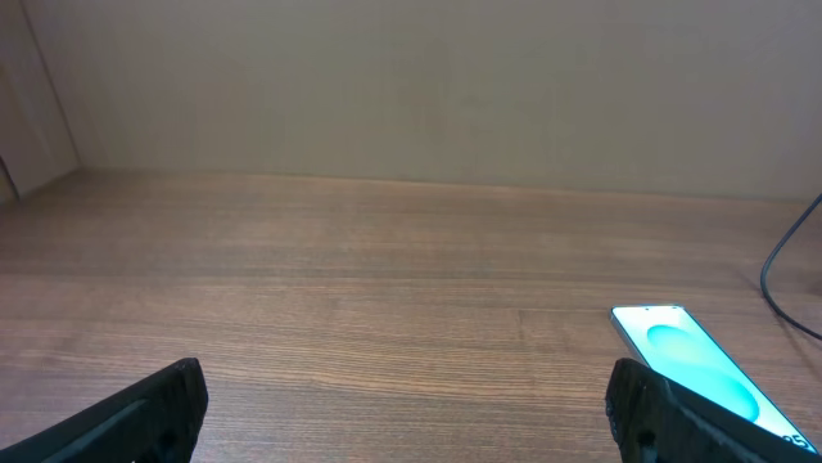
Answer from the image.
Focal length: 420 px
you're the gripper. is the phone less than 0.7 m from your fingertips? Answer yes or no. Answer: Yes.
